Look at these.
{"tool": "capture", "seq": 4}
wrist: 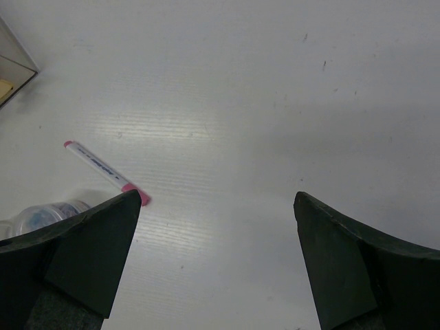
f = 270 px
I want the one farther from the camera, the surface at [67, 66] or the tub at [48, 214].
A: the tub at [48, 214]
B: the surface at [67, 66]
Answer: B
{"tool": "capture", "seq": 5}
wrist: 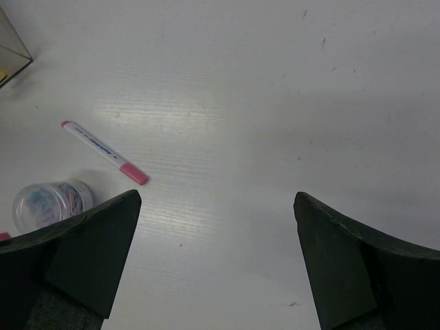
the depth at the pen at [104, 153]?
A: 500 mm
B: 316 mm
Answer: B
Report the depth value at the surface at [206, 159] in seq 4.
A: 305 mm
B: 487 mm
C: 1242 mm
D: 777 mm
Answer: A
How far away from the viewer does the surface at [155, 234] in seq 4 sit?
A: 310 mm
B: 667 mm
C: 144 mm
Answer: A
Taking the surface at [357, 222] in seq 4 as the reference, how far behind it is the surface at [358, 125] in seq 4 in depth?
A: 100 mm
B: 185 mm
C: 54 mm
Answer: B
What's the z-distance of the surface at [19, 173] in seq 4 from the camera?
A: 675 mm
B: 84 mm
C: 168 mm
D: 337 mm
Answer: D
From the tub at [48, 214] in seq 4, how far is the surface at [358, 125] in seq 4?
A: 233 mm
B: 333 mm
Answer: B
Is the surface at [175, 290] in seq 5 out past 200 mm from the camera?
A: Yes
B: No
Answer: A
